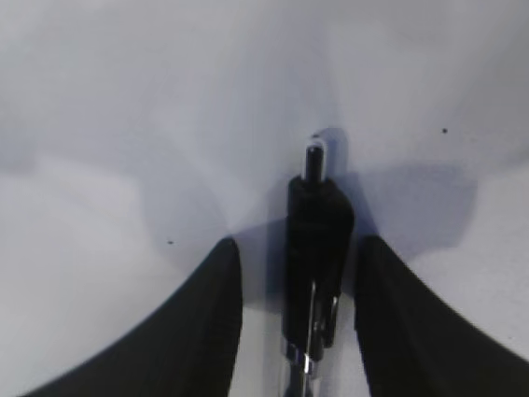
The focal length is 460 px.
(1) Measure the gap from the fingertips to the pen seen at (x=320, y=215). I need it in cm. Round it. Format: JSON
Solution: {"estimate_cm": 2}
